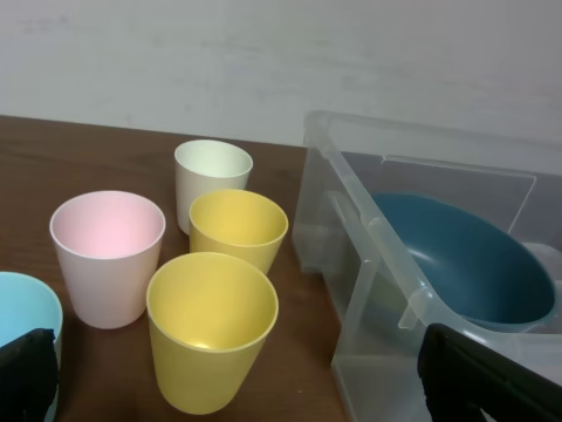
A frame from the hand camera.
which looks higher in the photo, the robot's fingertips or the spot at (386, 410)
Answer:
The robot's fingertips
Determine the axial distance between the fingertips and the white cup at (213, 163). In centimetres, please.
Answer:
About 30.1 cm
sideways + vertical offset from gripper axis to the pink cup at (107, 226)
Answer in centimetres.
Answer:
Left by 9.6 cm and down by 6.8 cm
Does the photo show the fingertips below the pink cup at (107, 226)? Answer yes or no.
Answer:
Yes
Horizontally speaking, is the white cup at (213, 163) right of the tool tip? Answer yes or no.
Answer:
No
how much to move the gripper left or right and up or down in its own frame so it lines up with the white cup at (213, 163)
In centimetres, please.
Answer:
Left by 1.8 cm and down by 5.5 cm
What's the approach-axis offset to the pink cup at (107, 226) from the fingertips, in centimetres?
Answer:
About 18.9 cm
